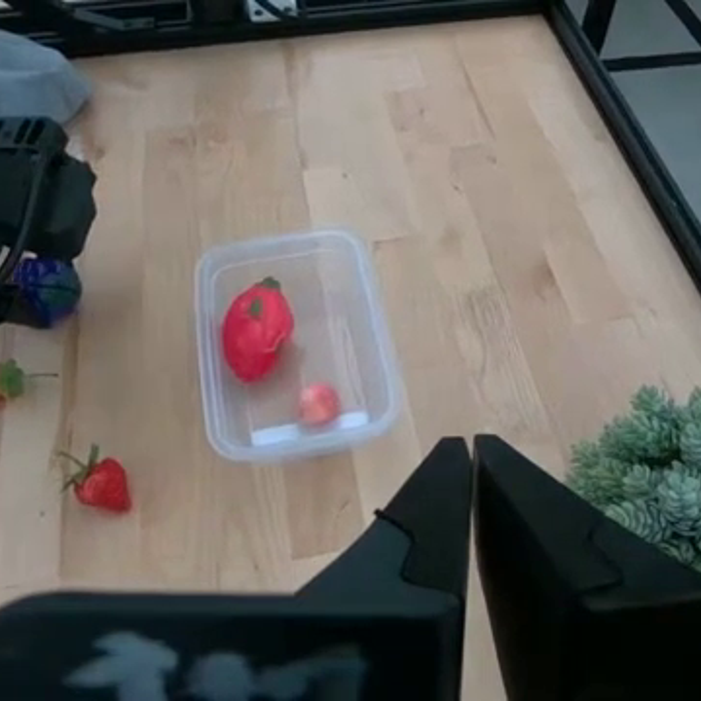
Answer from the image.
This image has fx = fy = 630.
> If a laser pointer held at the red fruit located at (258, 324) put its dot on the small strawberry located at (98, 483), in which direction across the image was it shining, right or left?
left
> Scanning this photo from bottom to top, which of the red fruit located at (258, 324) or the small strawberry located at (98, 483) do you reach last?
the red fruit
> In image coordinates where y increases downward, which object has the bigger y value: the red fruit located at (258, 324) or the small strawberry located at (98, 483)?
the small strawberry
> To crop this photo so the red fruit located at (258, 324) is cut out but the small strawberry located at (98, 483) stays in, which side should be trimmed: right or left?
right
